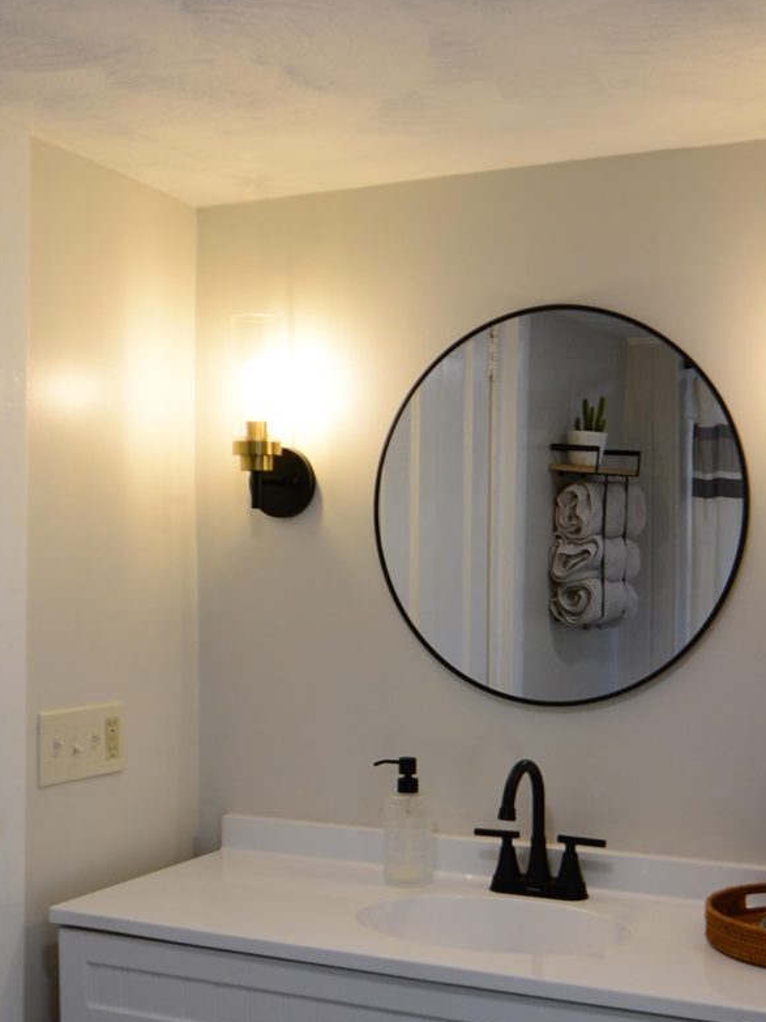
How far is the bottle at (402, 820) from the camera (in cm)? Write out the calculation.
Edge pixels: (403, 755), (411, 885)
Actual size ≈ 21.4 cm
Size in pixels = √((411 - 403)² + (885 - 755)²) = 130 px
Focal length ≈ 1420 px
Distance from the camera = focal length × actual size / size in pixels = 1420 × 21.4 / 130 = 233.8 cm
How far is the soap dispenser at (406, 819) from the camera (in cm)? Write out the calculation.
Edge pixels: (403, 755), (411, 885)
Actual size ≈ 21.4 cm
Size in pixels = √((411 - 403)² + (885 - 755)²) = 130 px
Distance from the camera = focal length × actual size / size in pixels = 1420 × 21.4 / 130 = 233.8 cm
